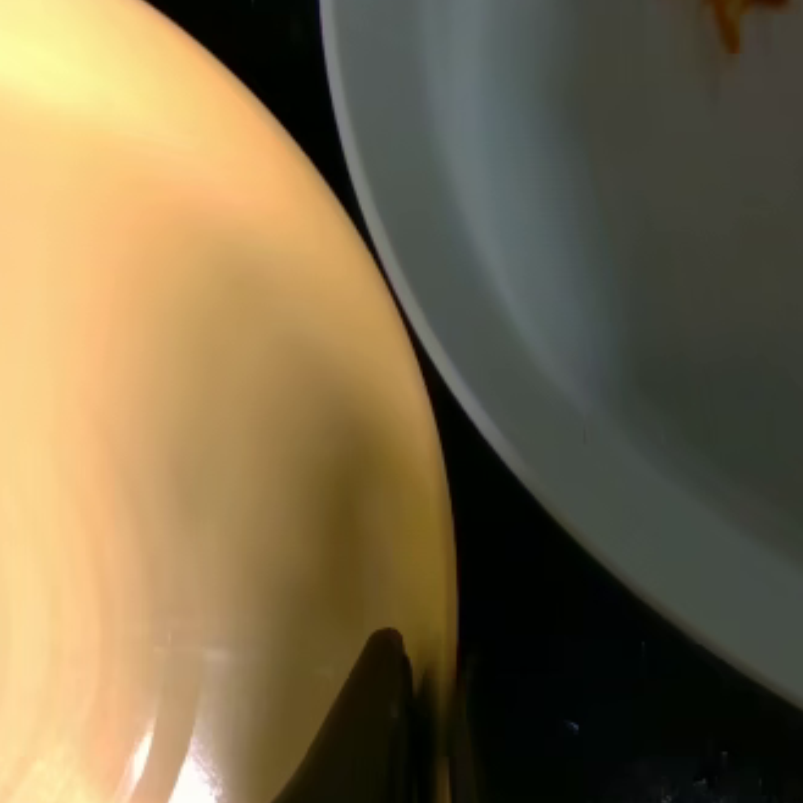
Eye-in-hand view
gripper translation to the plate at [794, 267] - Right by 5 centimeters / up by 5 centimeters / forward by 2 centimeters
